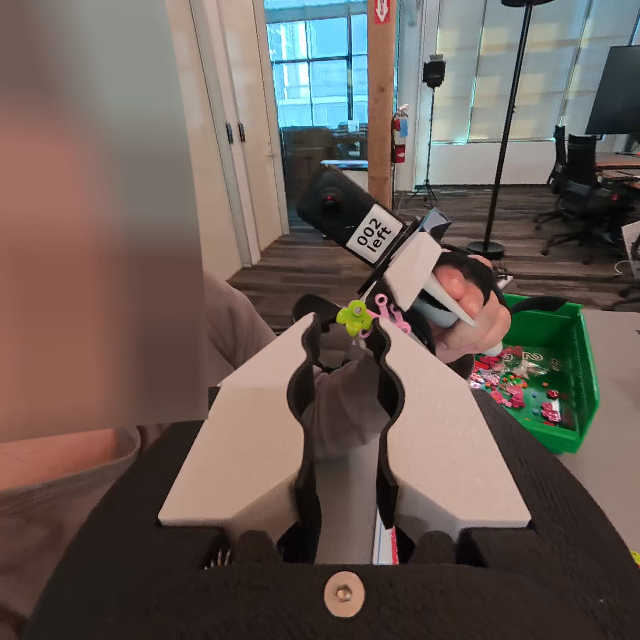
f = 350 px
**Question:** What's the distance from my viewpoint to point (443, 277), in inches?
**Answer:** ~7.7 inches

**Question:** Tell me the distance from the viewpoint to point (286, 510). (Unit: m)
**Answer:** ~0.069 metres

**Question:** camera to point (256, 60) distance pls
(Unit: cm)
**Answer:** ~373.7 centimetres

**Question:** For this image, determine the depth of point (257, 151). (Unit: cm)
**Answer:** ~378.7 centimetres

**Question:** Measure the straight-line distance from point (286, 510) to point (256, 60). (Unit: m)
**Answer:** ~4.498 metres

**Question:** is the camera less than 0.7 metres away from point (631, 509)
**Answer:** yes

